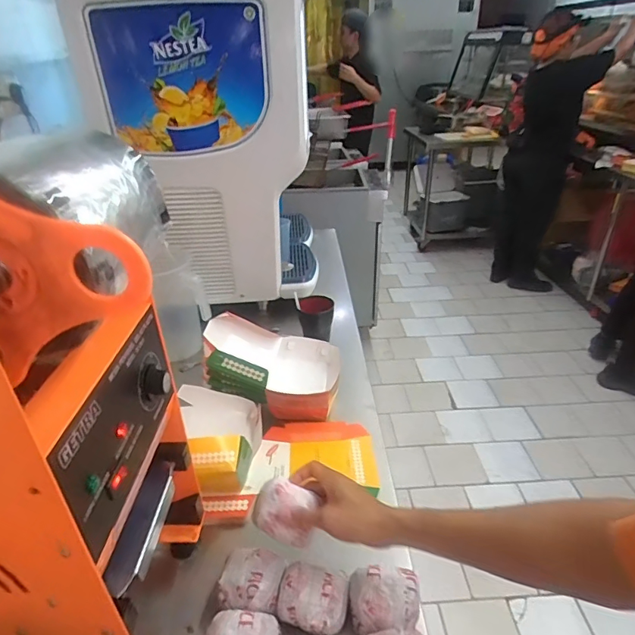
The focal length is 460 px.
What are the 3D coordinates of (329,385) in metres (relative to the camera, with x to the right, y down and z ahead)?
(0.022, 0.127, 0.872)

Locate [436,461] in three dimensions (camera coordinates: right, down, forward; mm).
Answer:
(476, 579, 1865)

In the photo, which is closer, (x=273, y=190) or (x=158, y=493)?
(x=158, y=493)

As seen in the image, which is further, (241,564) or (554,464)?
(554,464)

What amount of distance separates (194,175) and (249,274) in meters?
0.26

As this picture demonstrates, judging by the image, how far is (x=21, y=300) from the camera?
277 millimetres

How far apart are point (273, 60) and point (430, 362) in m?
1.87

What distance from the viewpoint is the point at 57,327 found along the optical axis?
286 mm

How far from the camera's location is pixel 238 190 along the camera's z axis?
3.357ft

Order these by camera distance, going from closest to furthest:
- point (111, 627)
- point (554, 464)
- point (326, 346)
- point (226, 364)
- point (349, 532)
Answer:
1. point (111, 627)
2. point (349, 532)
3. point (226, 364)
4. point (326, 346)
5. point (554, 464)

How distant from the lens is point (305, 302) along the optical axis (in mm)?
1045

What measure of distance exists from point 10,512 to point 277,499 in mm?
293

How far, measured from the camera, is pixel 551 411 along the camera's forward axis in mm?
2099

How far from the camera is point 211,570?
62.1 centimetres

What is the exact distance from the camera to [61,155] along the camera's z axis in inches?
11.07

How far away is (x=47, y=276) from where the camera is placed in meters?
0.27

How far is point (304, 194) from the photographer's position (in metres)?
2.24

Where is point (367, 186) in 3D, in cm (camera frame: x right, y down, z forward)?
(23.9, -62.0, 220.2)

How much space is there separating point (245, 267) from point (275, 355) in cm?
32.0

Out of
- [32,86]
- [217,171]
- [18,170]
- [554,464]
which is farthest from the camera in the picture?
[554,464]

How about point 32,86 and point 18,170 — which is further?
point 32,86

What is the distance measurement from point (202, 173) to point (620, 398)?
7.053ft

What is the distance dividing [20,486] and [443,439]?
185.8cm
